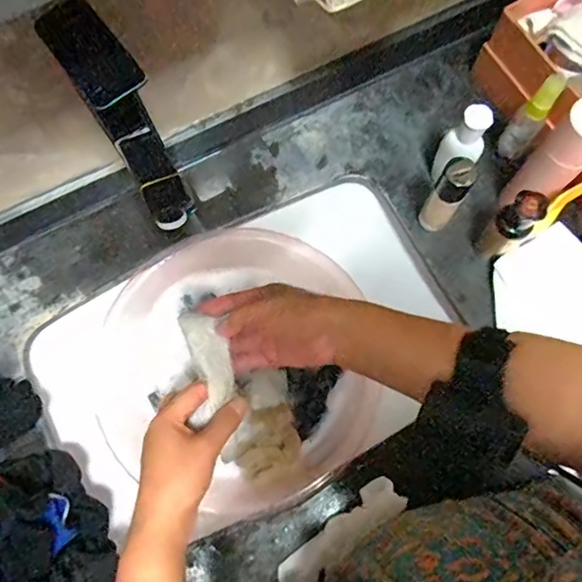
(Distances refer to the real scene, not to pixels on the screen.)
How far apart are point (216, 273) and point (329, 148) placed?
212 mm

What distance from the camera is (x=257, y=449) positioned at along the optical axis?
572 mm

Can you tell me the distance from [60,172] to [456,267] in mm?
455

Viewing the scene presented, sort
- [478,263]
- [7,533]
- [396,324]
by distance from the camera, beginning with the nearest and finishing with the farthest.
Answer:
[396,324] < [7,533] < [478,263]

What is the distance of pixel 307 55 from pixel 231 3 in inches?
6.95

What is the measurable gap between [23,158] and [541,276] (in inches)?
22.85

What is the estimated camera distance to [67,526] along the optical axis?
1.597ft

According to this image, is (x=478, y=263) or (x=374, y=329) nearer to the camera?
(x=374, y=329)

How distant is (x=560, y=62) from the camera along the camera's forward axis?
0.554 m

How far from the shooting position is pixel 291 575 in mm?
504

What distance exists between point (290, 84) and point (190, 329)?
32.3 cm

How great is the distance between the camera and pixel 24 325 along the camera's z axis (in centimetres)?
58.1

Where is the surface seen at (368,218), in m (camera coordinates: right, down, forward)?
(0.109, -0.102, 0.710)

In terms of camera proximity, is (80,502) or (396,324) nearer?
(396,324)

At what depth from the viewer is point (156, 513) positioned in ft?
1.213

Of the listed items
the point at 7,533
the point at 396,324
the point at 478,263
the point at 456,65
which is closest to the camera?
the point at 396,324

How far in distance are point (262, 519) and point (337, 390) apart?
0.557 feet

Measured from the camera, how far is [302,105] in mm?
661

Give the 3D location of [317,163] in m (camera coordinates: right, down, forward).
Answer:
(0.033, -0.159, 0.626)

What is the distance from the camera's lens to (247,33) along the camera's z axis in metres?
0.509

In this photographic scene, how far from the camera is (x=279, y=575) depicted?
50.5 centimetres

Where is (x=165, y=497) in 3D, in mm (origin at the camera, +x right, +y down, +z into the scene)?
(-95, 156, 380)

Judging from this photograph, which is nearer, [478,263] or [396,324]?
[396,324]
